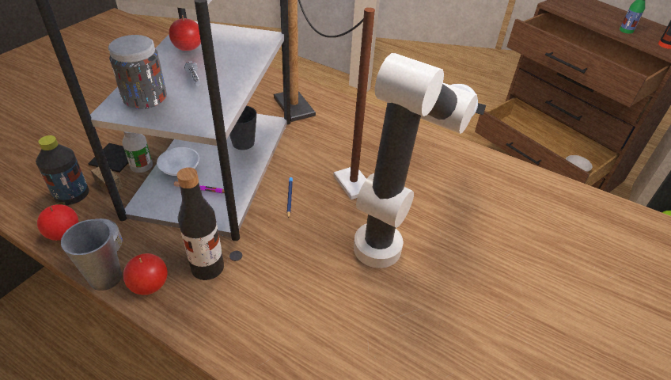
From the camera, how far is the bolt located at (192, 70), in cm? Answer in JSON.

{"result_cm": 91.1}

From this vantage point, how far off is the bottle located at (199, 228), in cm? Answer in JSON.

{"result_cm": 78.9}

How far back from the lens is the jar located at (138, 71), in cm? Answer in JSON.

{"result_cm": 79.0}

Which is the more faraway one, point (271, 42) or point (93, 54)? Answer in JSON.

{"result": "point (93, 54)"}

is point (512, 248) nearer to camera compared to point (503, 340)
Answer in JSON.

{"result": false}

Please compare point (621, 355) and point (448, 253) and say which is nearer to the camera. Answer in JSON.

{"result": "point (621, 355)"}

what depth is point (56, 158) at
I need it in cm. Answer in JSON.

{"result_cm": 93.7}

